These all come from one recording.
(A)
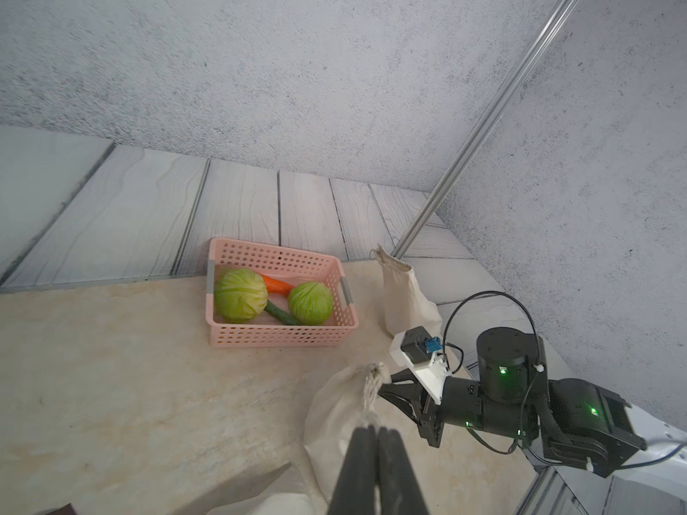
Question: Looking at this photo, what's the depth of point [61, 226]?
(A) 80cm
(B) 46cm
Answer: B

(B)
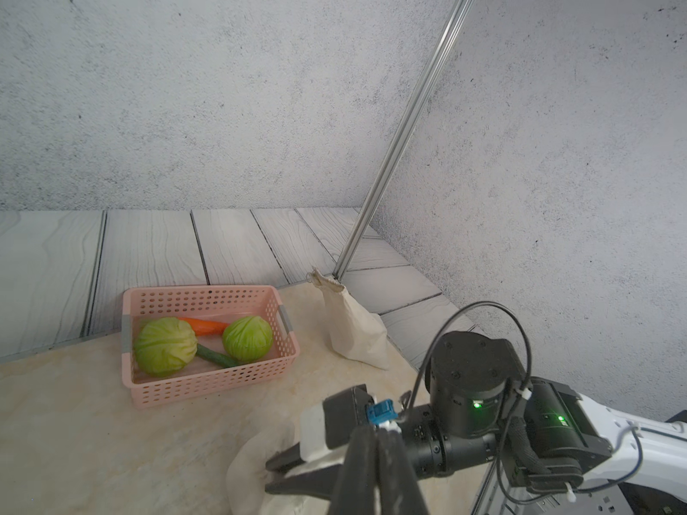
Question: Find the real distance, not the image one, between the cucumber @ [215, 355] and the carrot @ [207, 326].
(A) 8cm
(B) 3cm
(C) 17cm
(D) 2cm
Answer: A

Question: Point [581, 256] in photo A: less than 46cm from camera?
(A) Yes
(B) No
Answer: B

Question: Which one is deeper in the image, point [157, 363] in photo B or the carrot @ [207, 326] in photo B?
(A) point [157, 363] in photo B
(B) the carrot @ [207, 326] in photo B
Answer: B

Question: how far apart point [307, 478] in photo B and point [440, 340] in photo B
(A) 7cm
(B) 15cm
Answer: B

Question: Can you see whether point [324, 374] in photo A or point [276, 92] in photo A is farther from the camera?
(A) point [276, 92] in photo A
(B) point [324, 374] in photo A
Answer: B

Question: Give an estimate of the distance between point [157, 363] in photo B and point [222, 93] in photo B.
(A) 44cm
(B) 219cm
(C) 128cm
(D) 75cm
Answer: A

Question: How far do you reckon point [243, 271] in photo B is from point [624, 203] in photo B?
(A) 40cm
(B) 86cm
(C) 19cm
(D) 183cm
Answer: B

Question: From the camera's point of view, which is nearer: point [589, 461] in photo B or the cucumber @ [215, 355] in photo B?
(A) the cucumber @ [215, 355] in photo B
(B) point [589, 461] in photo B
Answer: B

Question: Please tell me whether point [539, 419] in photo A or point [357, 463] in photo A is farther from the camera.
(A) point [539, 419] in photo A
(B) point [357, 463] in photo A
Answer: A

